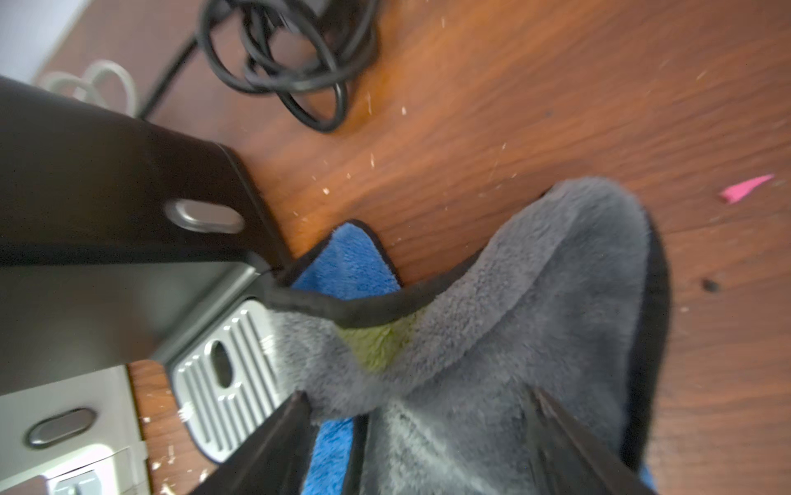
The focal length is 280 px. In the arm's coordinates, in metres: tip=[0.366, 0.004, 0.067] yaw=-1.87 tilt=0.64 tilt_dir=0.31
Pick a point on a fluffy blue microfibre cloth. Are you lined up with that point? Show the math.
Fluffy blue microfibre cloth: pixel (352, 263)
Where the gripper would land, going straight down: (448, 359)
Error right in the image: about -0.041 m
Error up in the image: about 0.046 m
Image right, in the arm's axes = (cos(yaw), sin(yaw)) = (cos(-1.87), sin(-1.87)) = (-0.295, -0.956)
Image up, in the arm's axes = (-sin(yaw), cos(yaw)) = (0.956, -0.295)
Move = error right * image right + error up * image up = -0.041 * (-0.295, -0.956) + 0.046 * (0.956, -0.295) = (0.056, 0.026) m
New position = tip + move = (0.366, 0.004) + (0.056, 0.026) = (0.422, 0.030) m
Length of the move = sqrt(0.056^2 + 0.026^2) = 0.062 m
Lined up (within 0.02 m)? 0.062 >= 0.02, so no
